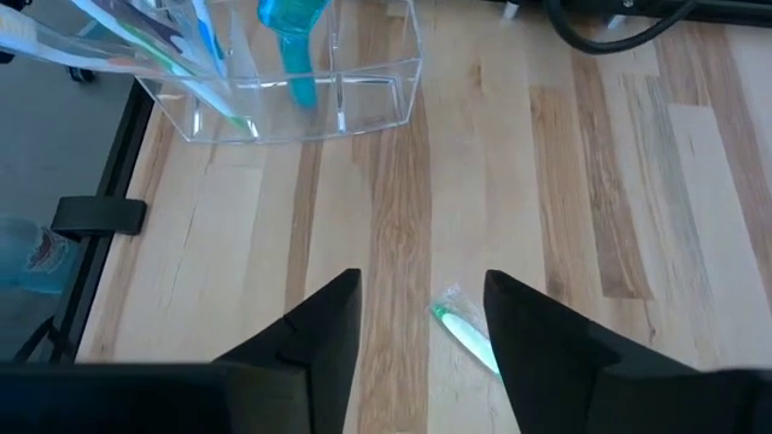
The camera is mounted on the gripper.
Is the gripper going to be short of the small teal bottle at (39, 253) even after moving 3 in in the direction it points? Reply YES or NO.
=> YES
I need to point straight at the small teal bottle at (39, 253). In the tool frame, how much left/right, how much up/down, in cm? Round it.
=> To center the small teal bottle at (39, 253) on the tool axis, the gripper moves 26 cm left and 6 cm down.
